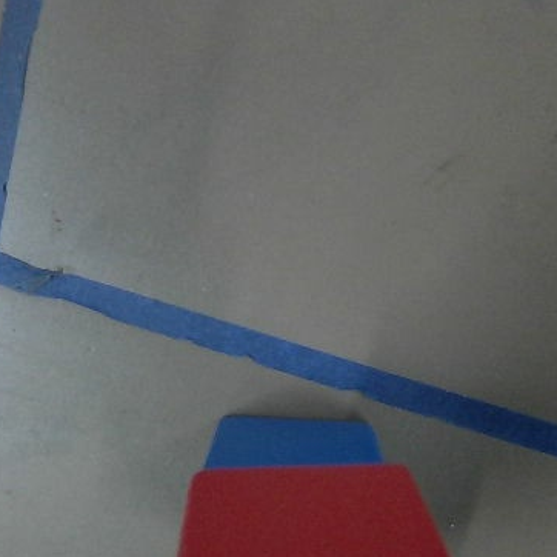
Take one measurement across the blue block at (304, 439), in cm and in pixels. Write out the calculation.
True span ≈ 4.8 cm
Endpoints: (212, 442), (375, 438)
Apparent span = √((375 - 212)² + (442 - 438)²) = 163 px
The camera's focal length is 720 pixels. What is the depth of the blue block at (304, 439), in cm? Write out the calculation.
Depth = focal length × true span / apparent span = 720 × 4.8 / 163 = 21.2 cm
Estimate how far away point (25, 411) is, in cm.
22.8
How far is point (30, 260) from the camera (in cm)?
21.5
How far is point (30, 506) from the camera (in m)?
0.237
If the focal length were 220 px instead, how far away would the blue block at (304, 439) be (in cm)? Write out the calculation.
Depth = focal length × true span / apparent span = 220 × 4.8 / 163 = 6.5 cm
